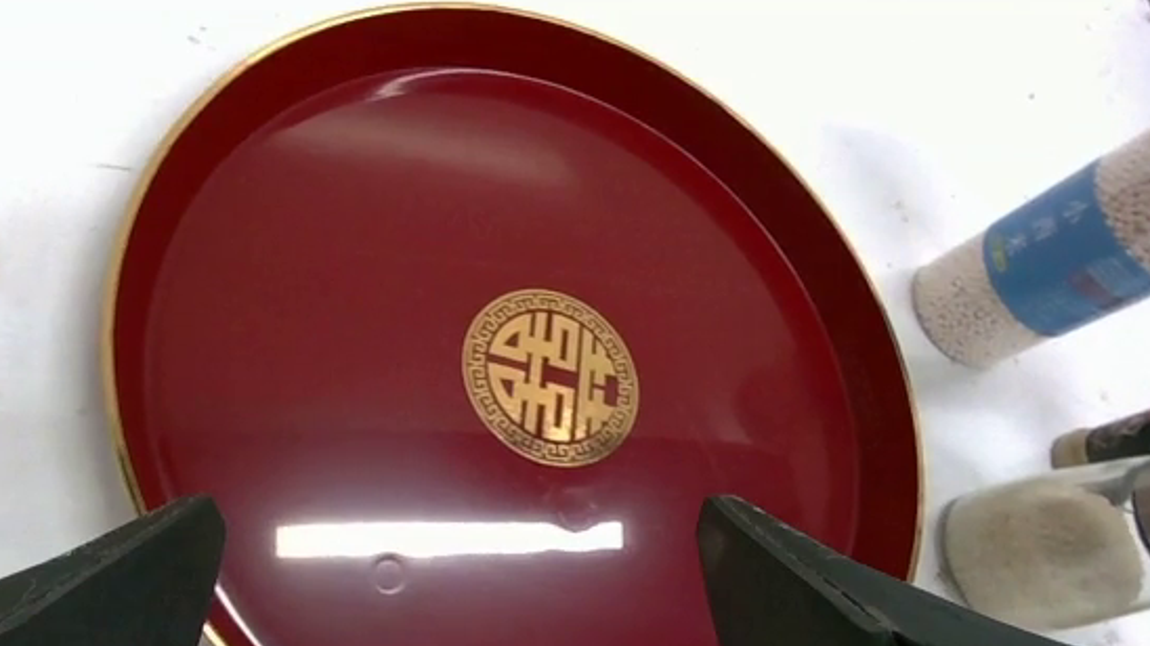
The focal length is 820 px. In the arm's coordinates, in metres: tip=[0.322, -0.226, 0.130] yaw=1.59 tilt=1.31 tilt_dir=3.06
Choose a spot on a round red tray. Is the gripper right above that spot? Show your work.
Round red tray: pixel (471, 298)
Going straight down, the gripper lands at: (330, 619)
Gap right in the image: about 0.042 m
Gap up in the image: about 0.118 m
Image right, in the arm's axes = (cos(yaw), sin(yaw)) = (cos(1.59), sin(1.59)) = (-0.019, 1.000)
Image up, in the arm's axes = (-sin(yaw), cos(yaw)) = (-1.000, -0.019)
Move = gap right * image right + gap up * image up = 0.042 * (-0.019, 1.000) + 0.118 * (-1.000, -0.019) = (-0.119, 0.040) m
New position = tip + move = (0.322, -0.226) + (-0.119, 0.040) = (0.203, -0.186) m
Length of the move = sqrt((-0.119)^2 + 0.040^2) = 0.126 m
Lined up (within 0.02 m)? 0.126 >= 0.02, so no
